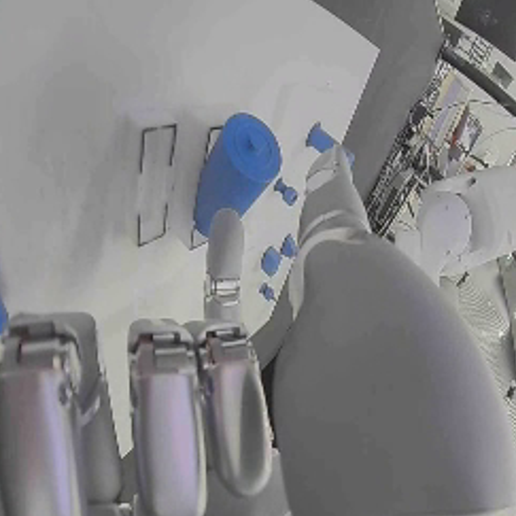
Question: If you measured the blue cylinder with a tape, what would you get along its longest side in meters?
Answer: Approx. 0.057 m.

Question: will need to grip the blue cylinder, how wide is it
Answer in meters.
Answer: Approx. 0.031 m.

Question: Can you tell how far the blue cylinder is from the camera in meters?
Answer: Approx. 0.128 m.

